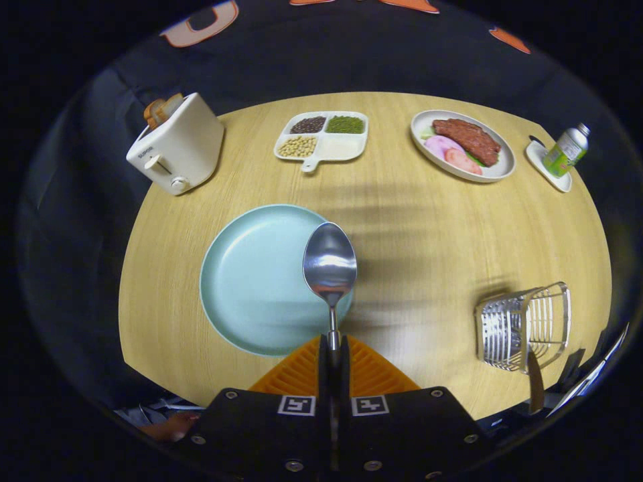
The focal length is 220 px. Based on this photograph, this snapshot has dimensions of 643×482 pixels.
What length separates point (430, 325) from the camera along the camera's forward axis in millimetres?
225

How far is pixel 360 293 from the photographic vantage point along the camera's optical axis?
10.18 inches

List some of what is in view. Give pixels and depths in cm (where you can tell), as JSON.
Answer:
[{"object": "spoon", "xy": [329, 265], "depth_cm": 15.1}, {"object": "plate", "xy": [249, 281], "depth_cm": 28.1}, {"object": "table", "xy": [423, 248], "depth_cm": 26.4}, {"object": "wire cutlery holder", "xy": [520, 328]}]

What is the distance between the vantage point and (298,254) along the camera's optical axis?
28.3 centimetres

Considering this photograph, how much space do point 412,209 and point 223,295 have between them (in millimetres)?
297

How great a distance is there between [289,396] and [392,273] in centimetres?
22.2

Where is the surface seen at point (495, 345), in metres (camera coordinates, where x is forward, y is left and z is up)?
(0.155, -0.190, -0.131)

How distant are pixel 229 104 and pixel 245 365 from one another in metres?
0.852

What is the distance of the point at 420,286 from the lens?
9.69 inches

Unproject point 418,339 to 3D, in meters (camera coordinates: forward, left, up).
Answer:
(0.221, -0.115, -0.135)

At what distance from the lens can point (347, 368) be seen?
93 millimetres

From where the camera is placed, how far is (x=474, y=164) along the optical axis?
0.281 m

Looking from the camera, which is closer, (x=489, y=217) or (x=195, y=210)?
(x=489, y=217)

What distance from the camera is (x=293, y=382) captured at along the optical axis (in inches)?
3.24

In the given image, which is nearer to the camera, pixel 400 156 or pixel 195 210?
pixel 400 156

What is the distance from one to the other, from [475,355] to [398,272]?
0.172 meters

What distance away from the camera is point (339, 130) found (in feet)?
1.175

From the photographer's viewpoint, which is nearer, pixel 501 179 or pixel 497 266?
pixel 497 266
